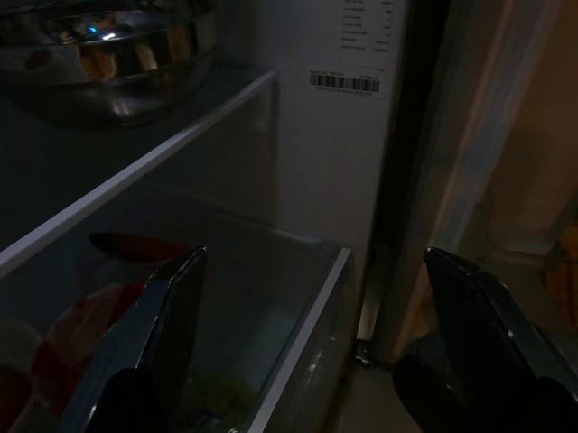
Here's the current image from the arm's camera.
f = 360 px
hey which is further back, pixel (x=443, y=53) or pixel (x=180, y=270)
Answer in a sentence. Of pixel (x=443, y=53) and pixel (x=180, y=270), the camera is farther from pixel (x=443, y=53).
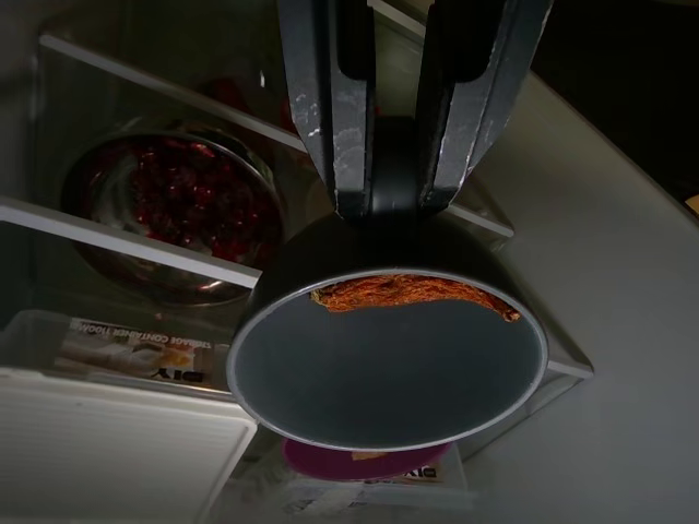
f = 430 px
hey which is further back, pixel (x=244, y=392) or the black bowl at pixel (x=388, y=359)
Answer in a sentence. Of pixel (x=244, y=392) and the black bowl at pixel (x=388, y=359), the camera is farther from the black bowl at pixel (x=388, y=359).
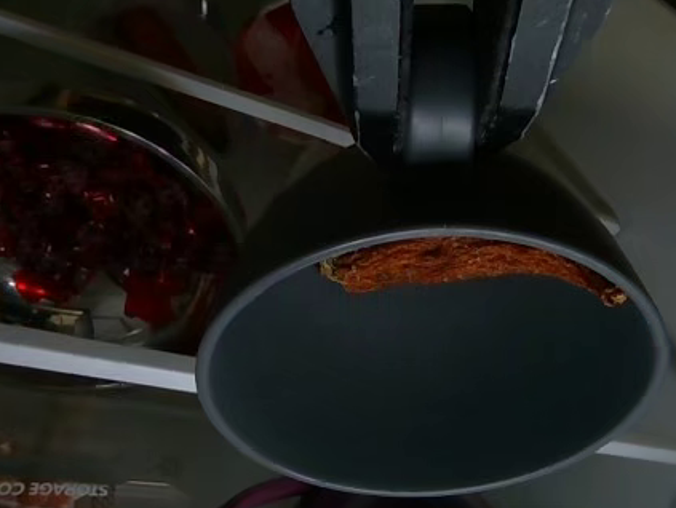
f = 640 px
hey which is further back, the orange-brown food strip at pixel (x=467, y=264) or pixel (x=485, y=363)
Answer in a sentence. Of the orange-brown food strip at pixel (x=467, y=264) and pixel (x=485, y=363), the camera is farther from pixel (x=485, y=363).
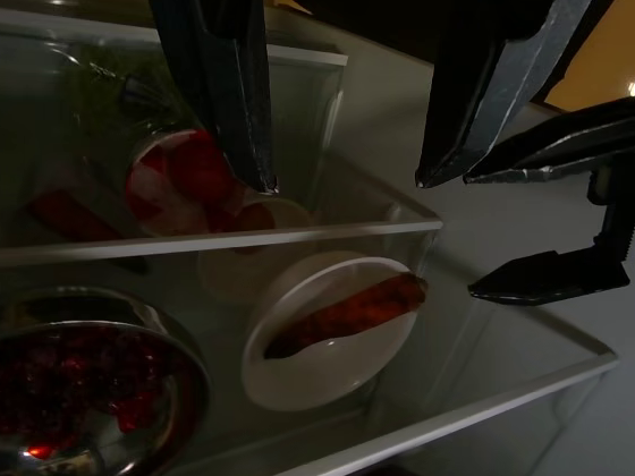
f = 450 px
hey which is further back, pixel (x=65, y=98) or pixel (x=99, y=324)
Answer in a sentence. Of pixel (x=65, y=98) and pixel (x=99, y=324), the camera is farther from pixel (x=65, y=98).
